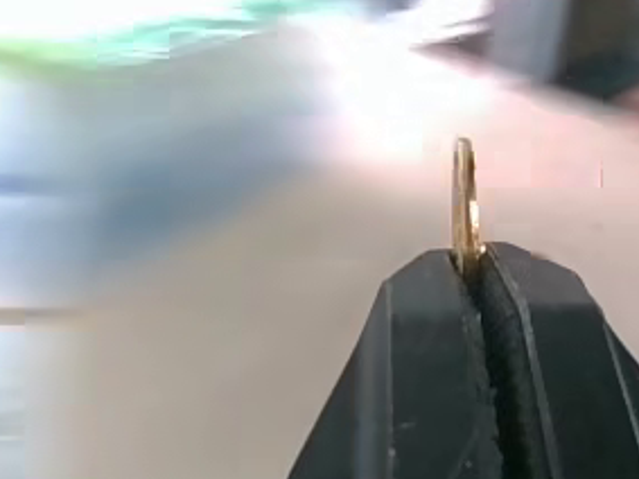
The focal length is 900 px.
the surface at [197, 14] range from camera = 44.2 centimetres
the surface at [599, 319] z-depth = 7.5 centimetres
direct distance the surface at [199, 5]–the surface at [599, 319] = 40.0 centimetres
the surface at [197, 14] → the surface at [529, 416] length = 40.2 centimetres
the surface at [529, 416] distance to camera = 6.7 centimetres
farther from camera (the surface at [199, 5] vs the surface at [319, 446]) = the surface at [199, 5]
the surface at [450, 331] distance from viewpoint = 7.5 centimetres
